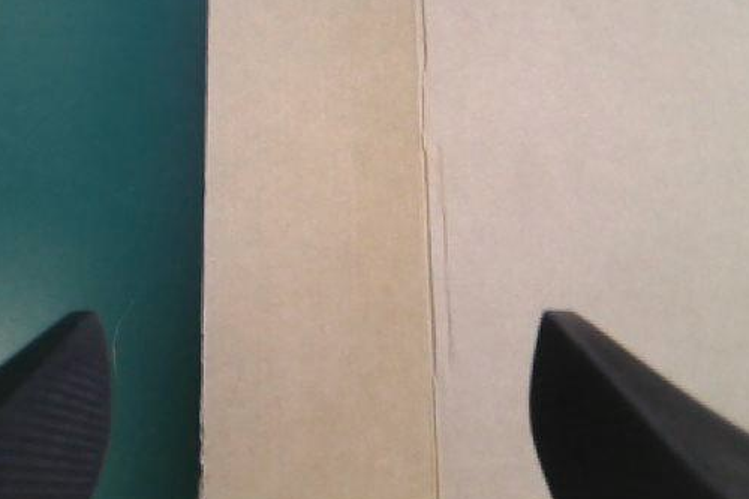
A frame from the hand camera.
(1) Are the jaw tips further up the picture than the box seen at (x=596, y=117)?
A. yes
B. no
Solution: B
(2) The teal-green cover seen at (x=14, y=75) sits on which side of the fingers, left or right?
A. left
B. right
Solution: A
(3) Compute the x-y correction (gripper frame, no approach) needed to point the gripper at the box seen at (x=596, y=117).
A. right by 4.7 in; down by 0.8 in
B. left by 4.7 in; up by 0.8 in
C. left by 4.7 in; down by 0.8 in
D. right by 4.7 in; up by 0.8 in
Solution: A
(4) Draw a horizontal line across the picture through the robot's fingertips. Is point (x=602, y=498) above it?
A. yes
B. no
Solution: B
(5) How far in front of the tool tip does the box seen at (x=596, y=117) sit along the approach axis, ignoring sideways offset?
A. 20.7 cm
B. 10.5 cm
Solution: A
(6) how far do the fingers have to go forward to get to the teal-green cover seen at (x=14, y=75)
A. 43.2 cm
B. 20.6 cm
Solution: B
